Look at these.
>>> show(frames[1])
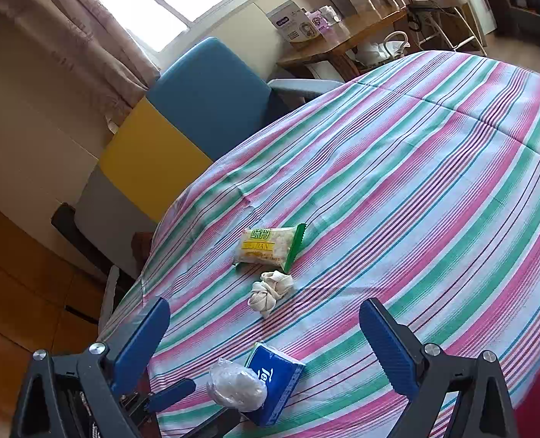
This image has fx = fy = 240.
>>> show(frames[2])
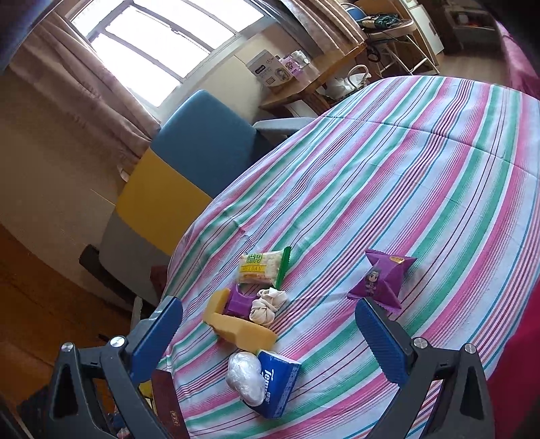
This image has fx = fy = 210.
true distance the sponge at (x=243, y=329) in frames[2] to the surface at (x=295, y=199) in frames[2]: 237 mm.
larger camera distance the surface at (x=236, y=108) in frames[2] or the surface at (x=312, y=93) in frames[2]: The surface at (x=236, y=108) in frames[2].
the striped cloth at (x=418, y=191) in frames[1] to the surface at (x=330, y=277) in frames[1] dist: 135 mm.
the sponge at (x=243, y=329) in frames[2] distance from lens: 213 mm.
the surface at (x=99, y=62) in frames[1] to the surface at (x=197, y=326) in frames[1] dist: 1117 mm.
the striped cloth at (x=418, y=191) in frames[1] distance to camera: 217 mm.
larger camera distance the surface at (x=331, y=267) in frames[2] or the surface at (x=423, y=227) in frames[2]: The surface at (x=331, y=267) in frames[2].
